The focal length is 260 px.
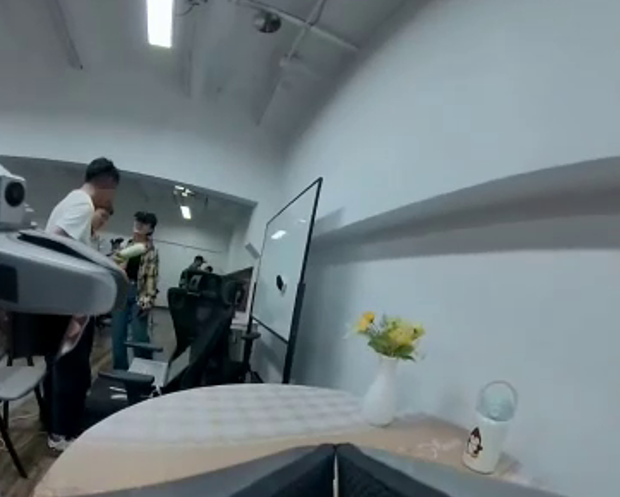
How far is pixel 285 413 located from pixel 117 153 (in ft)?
11.802

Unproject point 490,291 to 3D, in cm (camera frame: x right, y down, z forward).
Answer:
(57.4, 11.2, 71.3)

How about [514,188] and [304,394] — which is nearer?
[514,188]

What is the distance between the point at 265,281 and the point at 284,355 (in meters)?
0.724

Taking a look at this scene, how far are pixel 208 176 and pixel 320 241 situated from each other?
2.086 metres

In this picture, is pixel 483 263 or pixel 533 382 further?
pixel 483 263

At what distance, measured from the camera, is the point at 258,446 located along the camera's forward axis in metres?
0.445

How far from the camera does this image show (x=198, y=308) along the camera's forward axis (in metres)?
1.660

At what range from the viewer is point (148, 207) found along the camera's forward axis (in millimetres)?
5548

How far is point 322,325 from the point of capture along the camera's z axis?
5.643 feet

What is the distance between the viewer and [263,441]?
46.8 centimetres

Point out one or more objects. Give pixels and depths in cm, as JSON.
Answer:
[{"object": "whiteboard", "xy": [294, 279], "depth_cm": 144.8}]

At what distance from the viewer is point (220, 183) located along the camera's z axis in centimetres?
329.0

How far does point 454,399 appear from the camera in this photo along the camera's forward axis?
0.688 meters

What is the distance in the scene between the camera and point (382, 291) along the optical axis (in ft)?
4.031

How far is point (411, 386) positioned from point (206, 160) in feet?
11.015

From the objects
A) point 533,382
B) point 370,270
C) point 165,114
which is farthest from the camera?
point 165,114

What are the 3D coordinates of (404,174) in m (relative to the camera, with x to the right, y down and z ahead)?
(0.387, -0.321, 1.072)
